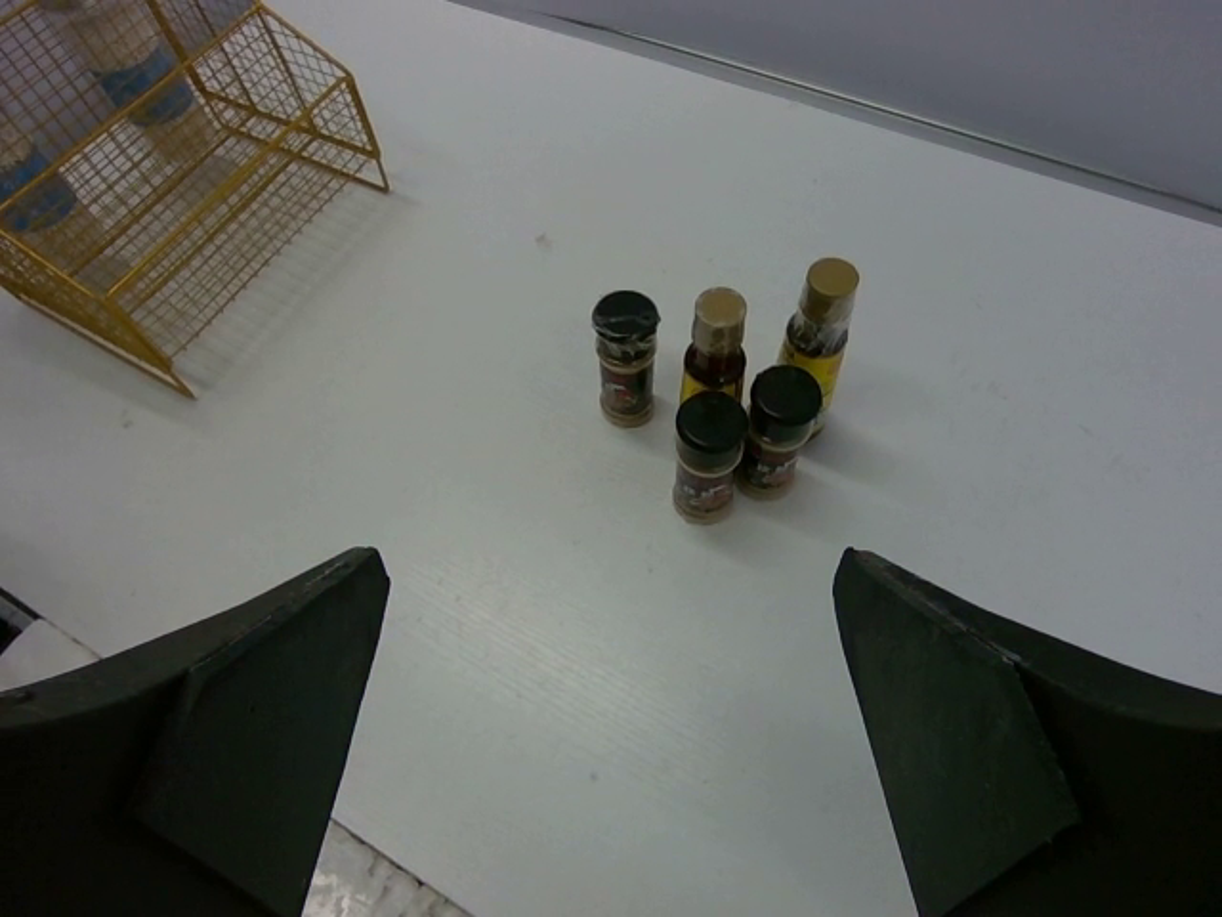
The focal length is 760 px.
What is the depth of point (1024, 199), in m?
0.631
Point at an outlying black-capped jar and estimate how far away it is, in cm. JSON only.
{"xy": [625, 358], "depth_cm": 47.1}
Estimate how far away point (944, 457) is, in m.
0.518
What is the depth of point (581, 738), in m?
0.442
